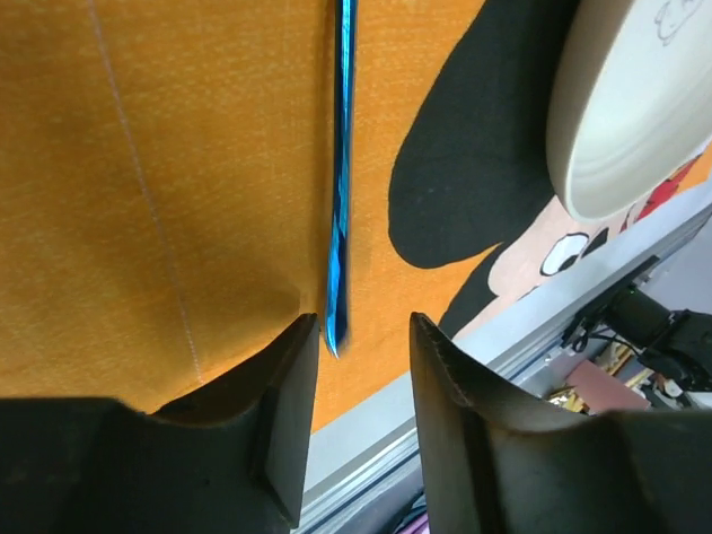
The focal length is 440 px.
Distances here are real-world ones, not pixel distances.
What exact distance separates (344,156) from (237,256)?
0.126 feet

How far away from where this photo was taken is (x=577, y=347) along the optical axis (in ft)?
1.919

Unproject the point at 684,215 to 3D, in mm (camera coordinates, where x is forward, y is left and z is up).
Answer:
(552, -419, 66)

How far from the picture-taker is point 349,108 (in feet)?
0.343

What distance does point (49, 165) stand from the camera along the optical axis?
75 mm

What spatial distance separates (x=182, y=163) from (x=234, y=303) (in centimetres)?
4.9

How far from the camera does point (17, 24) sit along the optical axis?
6.2 centimetres

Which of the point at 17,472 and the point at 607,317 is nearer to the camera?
the point at 17,472

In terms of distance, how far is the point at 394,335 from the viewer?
21.7 centimetres

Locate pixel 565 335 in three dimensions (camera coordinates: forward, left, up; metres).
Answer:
(0.550, -0.265, -0.087)

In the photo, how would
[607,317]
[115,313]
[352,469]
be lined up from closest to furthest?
[115,313] → [352,469] → [607,317]

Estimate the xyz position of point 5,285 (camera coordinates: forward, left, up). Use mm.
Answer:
(84, 68, -3)

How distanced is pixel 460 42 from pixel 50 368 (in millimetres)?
132

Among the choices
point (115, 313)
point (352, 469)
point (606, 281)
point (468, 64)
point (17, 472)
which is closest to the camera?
point (17, 472)

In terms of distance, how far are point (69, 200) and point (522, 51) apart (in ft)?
0.430

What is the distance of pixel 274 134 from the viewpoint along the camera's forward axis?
0.100 metres

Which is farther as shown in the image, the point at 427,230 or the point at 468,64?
the point at 427,230

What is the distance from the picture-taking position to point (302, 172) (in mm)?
113

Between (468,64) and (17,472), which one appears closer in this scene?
(17,472)

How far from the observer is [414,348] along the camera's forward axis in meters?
0.132

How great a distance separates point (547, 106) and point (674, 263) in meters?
0.814

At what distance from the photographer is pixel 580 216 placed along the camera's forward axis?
0.643 feet

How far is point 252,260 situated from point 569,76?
4.41 inches
